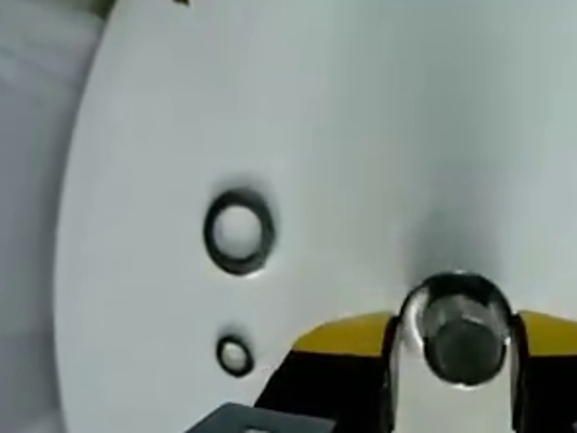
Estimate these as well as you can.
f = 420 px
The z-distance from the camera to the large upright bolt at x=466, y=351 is 8.0 centimetres.
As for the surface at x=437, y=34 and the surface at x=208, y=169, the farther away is the surface at x=208, y=169.
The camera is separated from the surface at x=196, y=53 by 20.0 centimetres.
